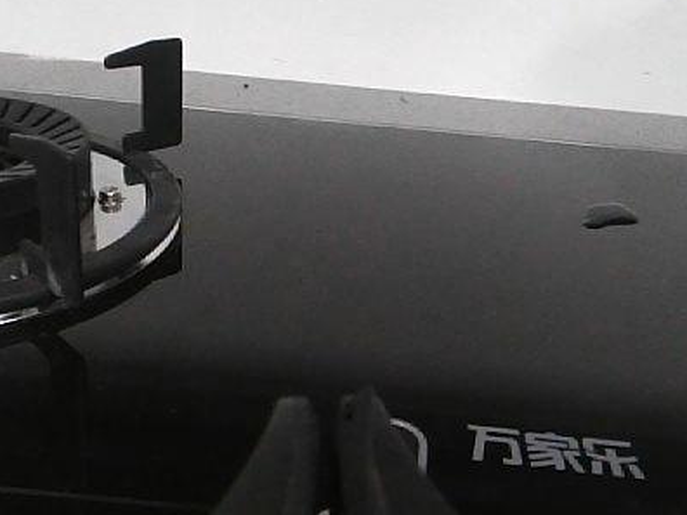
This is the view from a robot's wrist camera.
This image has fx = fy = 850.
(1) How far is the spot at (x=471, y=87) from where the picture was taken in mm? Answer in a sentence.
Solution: From the viewpoint of this photo, the spot at (x=471, y=87) is 557 millimetres away.
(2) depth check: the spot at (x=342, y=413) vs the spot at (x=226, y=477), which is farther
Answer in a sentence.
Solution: Comparing how far the spot at (x=342, y=413) and the spot at (x=226, y=477) are from the camera, the farther is the spot at (x=226, y=477).
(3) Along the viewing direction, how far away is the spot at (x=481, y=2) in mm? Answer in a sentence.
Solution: Measured from the camera, the spot at (x=481, y=2) is 531 millimetres away.
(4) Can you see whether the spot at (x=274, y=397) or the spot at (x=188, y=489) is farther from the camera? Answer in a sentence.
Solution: Of the spot at (x=274, y=397) and the spot at (x=188, y=489), the one with the larger depth is the spot at (x=274, y=397).
